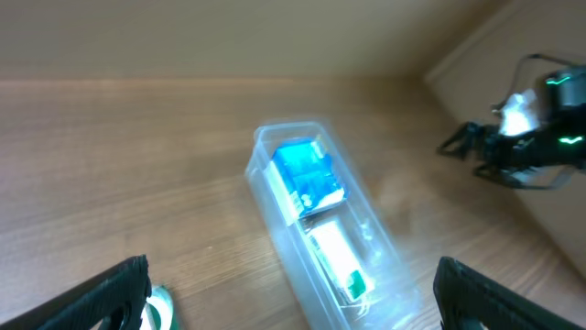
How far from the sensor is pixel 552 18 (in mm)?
721

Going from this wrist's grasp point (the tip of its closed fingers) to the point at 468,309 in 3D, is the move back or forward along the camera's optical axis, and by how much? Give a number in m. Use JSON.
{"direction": "back", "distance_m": 0.017}

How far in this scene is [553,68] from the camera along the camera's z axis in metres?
0.726

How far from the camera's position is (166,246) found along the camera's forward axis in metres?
0.394

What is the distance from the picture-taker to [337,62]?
2.398 feet

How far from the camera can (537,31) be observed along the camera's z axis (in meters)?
0.744

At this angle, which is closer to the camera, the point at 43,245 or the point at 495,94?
the point at 43,245

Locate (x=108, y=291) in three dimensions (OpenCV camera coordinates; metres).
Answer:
(-0.047, 0.032, 0.075)

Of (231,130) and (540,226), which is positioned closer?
(231,130)

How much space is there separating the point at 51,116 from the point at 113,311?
476mm

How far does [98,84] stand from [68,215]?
0.232 m

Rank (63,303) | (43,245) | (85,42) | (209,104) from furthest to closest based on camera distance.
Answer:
(209,104), (85,42), (43,245), (63,303)

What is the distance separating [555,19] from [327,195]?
756mm

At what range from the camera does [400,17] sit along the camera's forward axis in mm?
685

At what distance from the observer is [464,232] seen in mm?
645

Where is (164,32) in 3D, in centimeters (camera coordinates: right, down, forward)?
(-20.8, -21.4, 47.3)

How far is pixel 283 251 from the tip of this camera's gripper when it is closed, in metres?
0.372

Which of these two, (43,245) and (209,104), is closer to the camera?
(43,245)

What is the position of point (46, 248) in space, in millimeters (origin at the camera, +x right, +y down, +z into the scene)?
(-288, 96, 342)

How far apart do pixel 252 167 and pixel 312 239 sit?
0.148m

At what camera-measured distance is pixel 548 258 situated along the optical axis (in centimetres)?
71.1

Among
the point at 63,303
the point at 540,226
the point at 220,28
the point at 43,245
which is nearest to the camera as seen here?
the point at 63,303

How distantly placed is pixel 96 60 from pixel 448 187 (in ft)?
2.476

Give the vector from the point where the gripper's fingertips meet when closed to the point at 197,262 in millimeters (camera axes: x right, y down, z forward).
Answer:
(-129, 96, 303)

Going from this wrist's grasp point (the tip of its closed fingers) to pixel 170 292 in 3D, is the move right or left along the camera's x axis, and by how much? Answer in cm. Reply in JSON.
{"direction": "left", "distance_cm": 15.2}

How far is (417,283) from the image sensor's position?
0.523 m

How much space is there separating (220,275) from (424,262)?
37.7 cm
